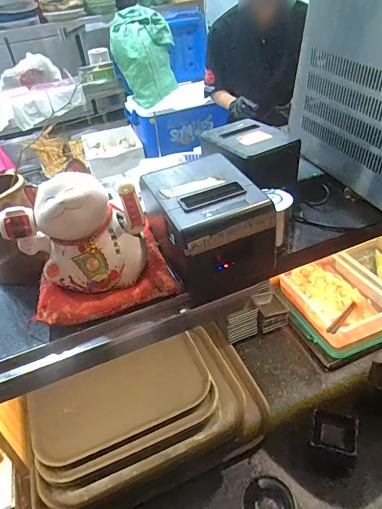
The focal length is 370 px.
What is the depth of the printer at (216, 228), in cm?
56.8
